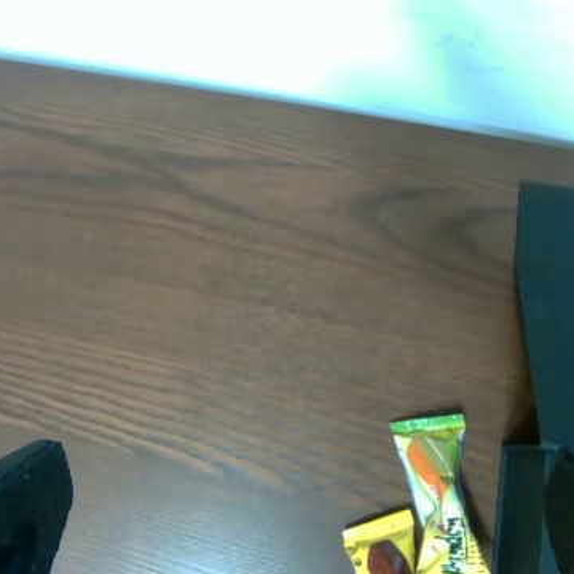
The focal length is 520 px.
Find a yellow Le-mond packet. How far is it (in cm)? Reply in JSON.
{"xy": [380, 539], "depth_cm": 38.5}
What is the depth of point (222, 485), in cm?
41.6
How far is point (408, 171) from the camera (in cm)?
48.8
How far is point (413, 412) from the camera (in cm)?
42.5
